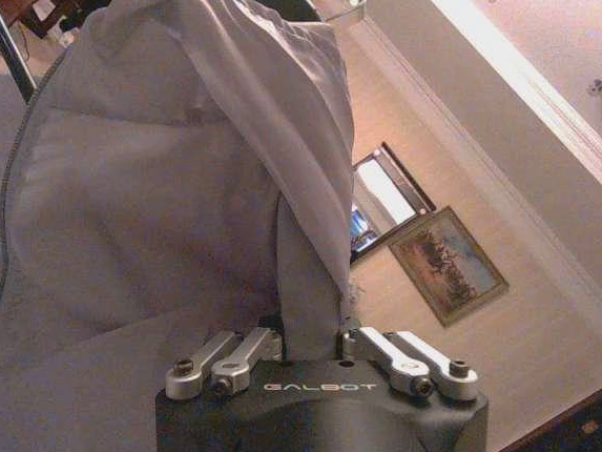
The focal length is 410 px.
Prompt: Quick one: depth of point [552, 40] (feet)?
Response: 7.7 ft

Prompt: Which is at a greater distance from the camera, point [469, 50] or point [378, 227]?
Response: point [378, 227]

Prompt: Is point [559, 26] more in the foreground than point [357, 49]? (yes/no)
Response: yes

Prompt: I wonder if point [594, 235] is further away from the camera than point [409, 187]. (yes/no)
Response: no

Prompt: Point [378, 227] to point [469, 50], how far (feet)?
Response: 5.0 ft

